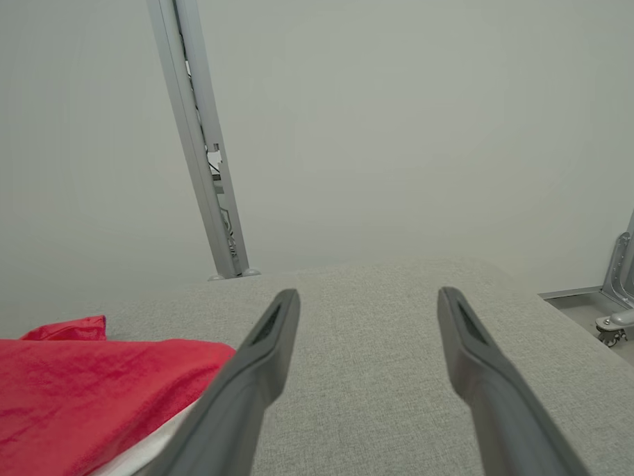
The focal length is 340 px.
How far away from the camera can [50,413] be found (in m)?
0.236

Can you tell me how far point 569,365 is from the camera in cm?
24.7

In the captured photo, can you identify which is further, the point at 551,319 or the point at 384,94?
the point at 384,94

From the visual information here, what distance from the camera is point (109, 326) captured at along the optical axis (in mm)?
376

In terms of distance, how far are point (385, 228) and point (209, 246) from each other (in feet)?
1.180

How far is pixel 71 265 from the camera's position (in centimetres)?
69.8

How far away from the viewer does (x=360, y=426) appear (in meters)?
0.222

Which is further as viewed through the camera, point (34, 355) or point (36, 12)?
point (36, 12)

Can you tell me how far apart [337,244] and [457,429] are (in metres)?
0.542

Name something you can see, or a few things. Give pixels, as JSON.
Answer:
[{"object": "garment", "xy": [23, 393]}]

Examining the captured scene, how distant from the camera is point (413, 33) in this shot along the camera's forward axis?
22.81 inches

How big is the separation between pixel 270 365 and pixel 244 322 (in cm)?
28.1

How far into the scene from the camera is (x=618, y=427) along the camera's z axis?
0.633ft

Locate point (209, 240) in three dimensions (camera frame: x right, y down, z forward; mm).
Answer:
(-210, 5, 712)

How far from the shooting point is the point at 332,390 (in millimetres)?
254

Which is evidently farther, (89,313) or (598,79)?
(598,79)

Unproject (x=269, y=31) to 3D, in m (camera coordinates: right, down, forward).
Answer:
(-0.078, -0.341, 0.577)

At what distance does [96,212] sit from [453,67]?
2.299 feet
